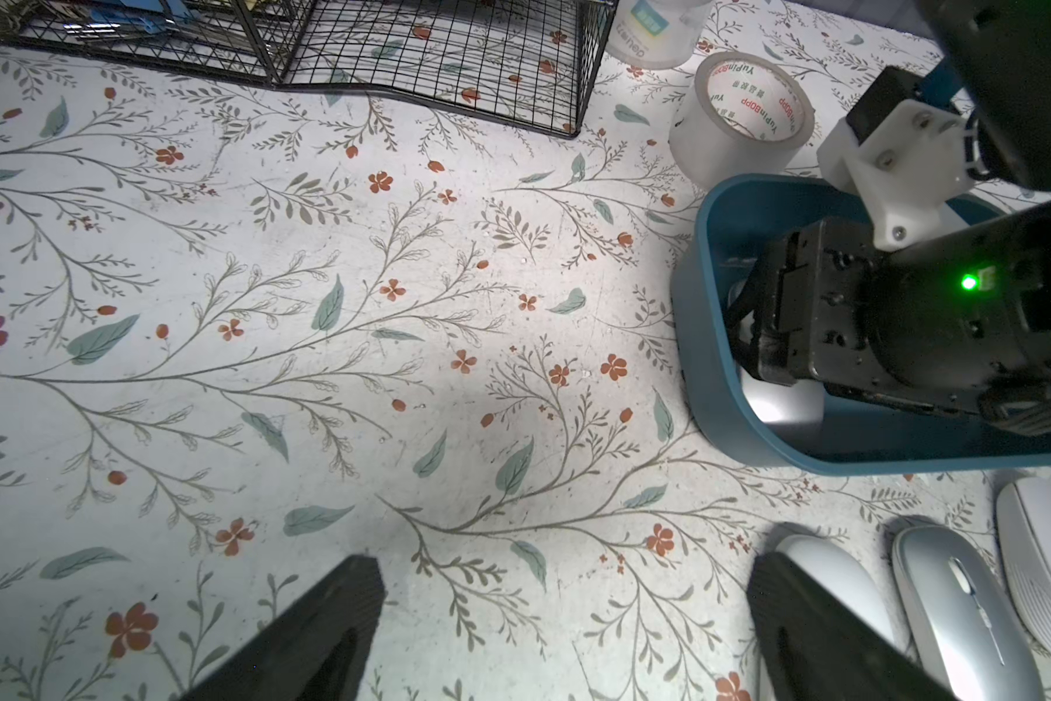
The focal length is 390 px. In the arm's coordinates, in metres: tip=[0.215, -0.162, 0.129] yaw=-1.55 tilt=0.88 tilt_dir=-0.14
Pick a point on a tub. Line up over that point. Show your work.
Tub: pixel (705, 340)
Going straight down, the gripper lands at: (518, 547)
Offset right in the image ≈ 0.092 m
Offset up in the image ≈ 0.094 m
Image right, in the arm's axes = (cos(yaw), sin(yaw)) = (cos(-1.55), sin(-1.55)) = (0.021, -1.000)
Image up, in the arm's axes = (-sin(yaw), cos(yaw)) = (1.000, 0.021)
Move = offset right * image right + offset up * image up = 0.092 * (0.021, -1.000) + 0.094 * (1.000, 0.021) = (0.096, -0.090) m
New position = tip + move = (0.215, -0.162) + (0.096, -0.090) = (0.311, -0.252) m
Length of the move = sqrt(0.096^2 + (-0.090)^2) = 0.132 m
Lined up already (within 0.02 m)? 0.132 >= 0.02, so no
